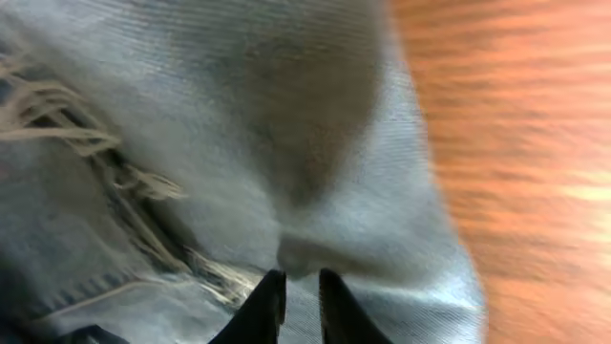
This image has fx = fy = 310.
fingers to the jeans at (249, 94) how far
5.8 cm
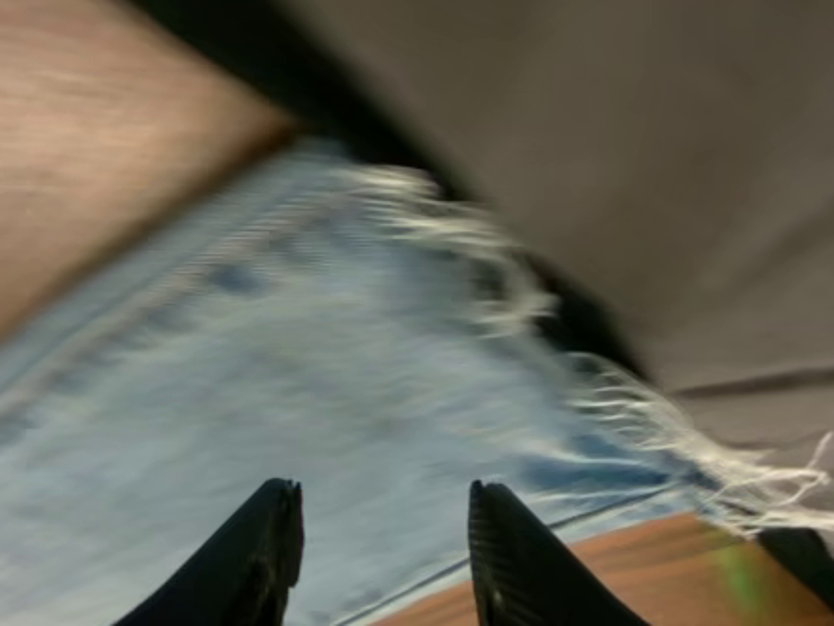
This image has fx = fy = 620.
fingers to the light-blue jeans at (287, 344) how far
4.4 cm
